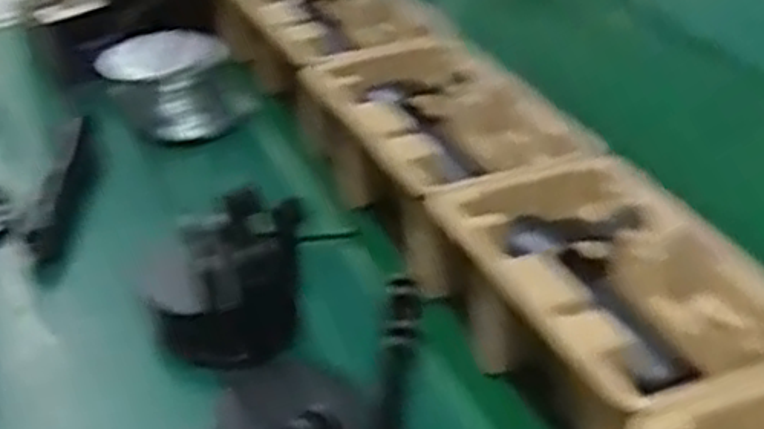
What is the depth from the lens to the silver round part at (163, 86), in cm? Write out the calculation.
Opposite edges: (112, 100), (250, 100)
True size across the line of sight ≈ 13.8 cm
Size in the image = 250 − 112 = 138 px
Focal length ≈ 1040 px
Depth = focal length × true size ÷ size in the image = 1040 × 13.8 ÷ 138 = 104.0 cm
